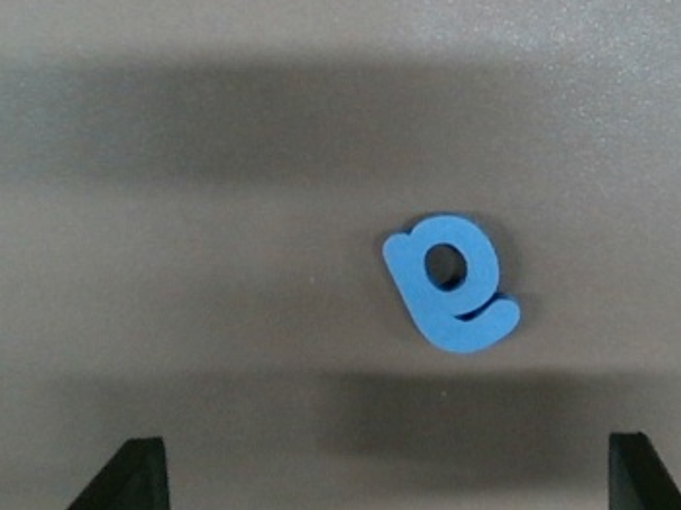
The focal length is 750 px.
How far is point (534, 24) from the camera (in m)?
0.171
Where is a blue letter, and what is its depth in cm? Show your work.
Pixel: (462, 317)
Endpoints: (423, 222), (485, 347)
Span in the image = √((485 - 423)² + (347 - 222)²) = 140 px
Real span ≈ 3.3 cm
Depth = focal length × real span / span in the image = 750 × 3.3 / 140 = 17.7 cm
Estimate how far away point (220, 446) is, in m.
0.183
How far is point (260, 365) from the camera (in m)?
0.181
